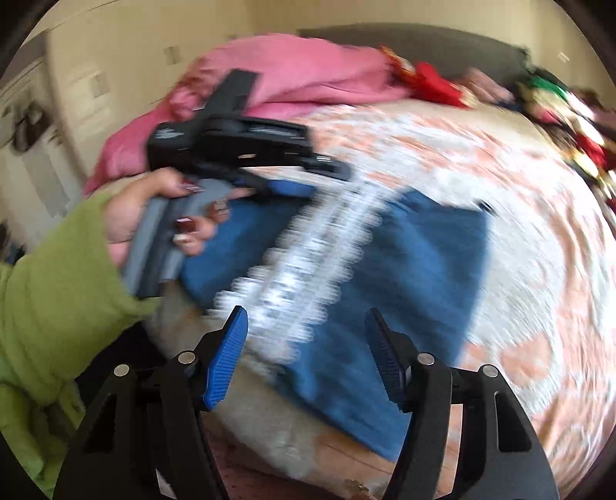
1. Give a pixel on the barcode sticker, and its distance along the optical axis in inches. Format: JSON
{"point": null, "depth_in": null}
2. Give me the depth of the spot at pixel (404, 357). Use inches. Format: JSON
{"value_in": 3.0}
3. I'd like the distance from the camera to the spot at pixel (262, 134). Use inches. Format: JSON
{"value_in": 5.8}
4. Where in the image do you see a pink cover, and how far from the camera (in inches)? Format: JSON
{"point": [308, 73], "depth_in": 20.9}
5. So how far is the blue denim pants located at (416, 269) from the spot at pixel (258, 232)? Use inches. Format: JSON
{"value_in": 6.2}
